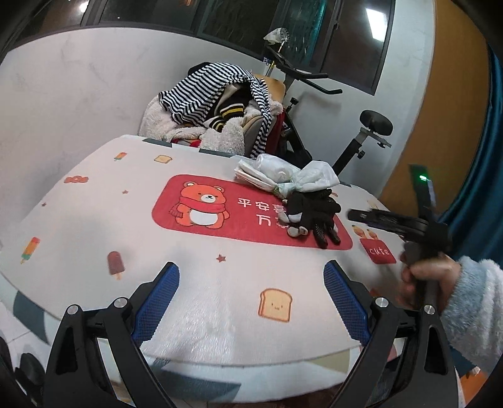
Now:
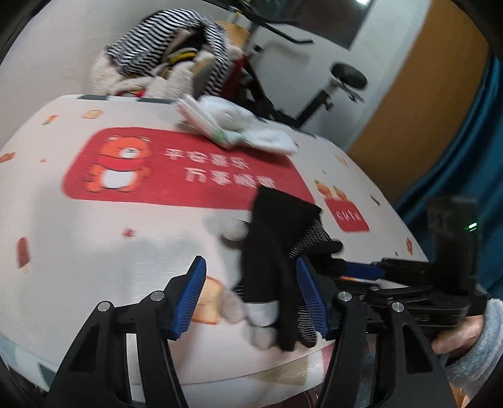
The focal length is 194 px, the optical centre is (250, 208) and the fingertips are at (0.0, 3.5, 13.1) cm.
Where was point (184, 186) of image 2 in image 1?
[257, 228]
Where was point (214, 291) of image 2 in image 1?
[285, 299]
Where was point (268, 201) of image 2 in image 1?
[319, 241]
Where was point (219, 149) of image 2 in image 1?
[278, 200]
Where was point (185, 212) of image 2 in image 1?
[261, 247]
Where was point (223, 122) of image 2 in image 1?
[279, 178]
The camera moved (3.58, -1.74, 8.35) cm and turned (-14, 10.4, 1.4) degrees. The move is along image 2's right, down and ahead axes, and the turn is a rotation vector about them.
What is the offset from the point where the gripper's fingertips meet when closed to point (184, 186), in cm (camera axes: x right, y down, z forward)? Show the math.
Match in image 1: (257, 228)
Lens distortion: too large to triangulate
Depth by eye ≈ 22.9 cm
Right of the camera ≈ -8.1 cm
Down from the camera ≈ -2.7 cm
Offset = (right, down, depth) − fingertips = (-8.1, -2.7, 22.9) − (0.0, 3.5, 13.1) = (-8.1, -6.2, 9.8) cm
Between the fingers? no
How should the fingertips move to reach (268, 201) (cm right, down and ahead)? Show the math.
Match in image 1: (319, 241)
Lens distortion: too large to triangulate
Depth by eye ≈ 19.2 cm
Right of the camera = (x − centre x) × depth / focal length = (268 − 250) × 19.2 / 194 = 1.8 cm
Down from the camera = (y − centre y) × depth / focal length = (201 − 208) × 19.2 / 194 = -0.7 cm
Offset = (right, down, depth) − fingertips = (1.8, -0.7, 19.2) − (0.0, 3.5, 13.1) = (1.8, -4.2, 6.1) cm
Between the fingers? no
